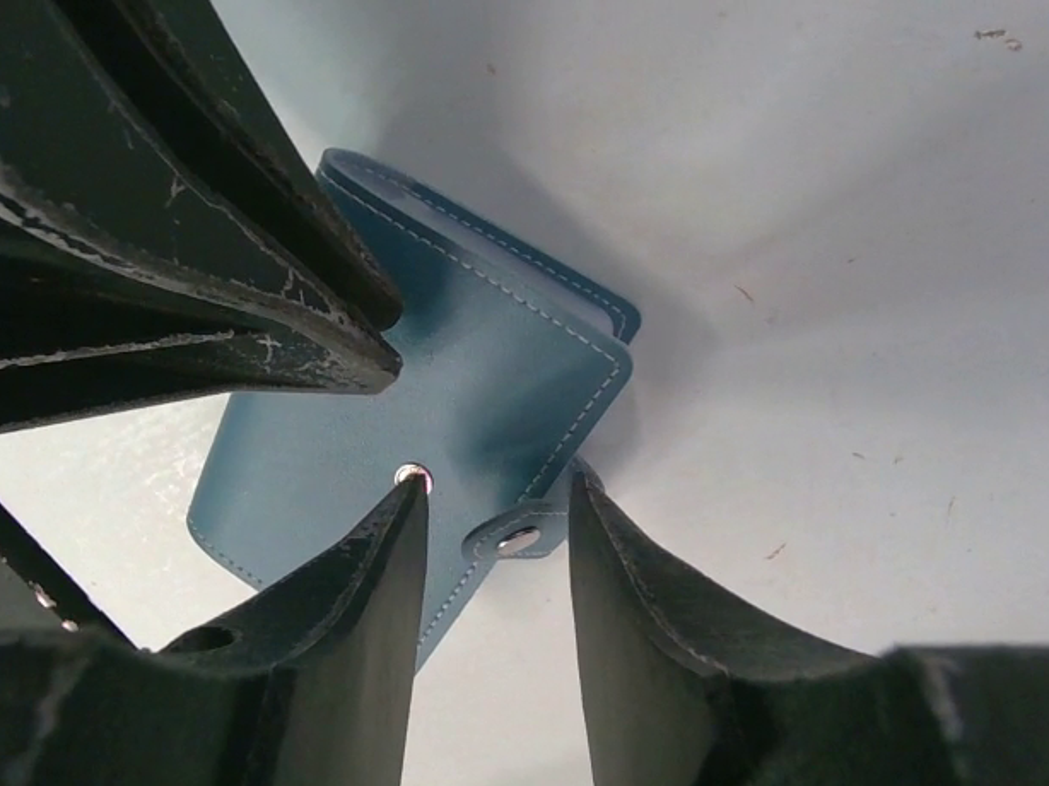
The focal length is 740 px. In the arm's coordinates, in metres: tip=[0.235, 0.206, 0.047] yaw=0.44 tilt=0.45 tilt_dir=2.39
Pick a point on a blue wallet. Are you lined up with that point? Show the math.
Blue wallet: at (509, 337)
Spot straight below the gripper: (504, 468)
Gap right in the picture ≈ 0.000 m
Gap up in the picture ≈ 0.029 m
Picture right, in the arm's axes = (cos(yaw), sin(yaw)) = (cos(0.44), sin(0.44)) = (0.905, 0.426)
Picture up, in the arm's axes = (-sin(yaw), cos(yaw)) = (-0.426, 0.905)
Move = gap right × picture right + gap up × picture up = 0.000 × (0.905, 0.426) + 0.029 × (-0.426, 0.905) = (-0.012, 0.026) m
New position = tip + move = (0.235, 0.206) + (-0.012, 0.026) = (0.223, 0.232) m
Length of the move = √((-0.012)² + 0.026²) = 0.029 m
Lined up (within 0.02 m)? 0.029 ≥ 0.02, so no
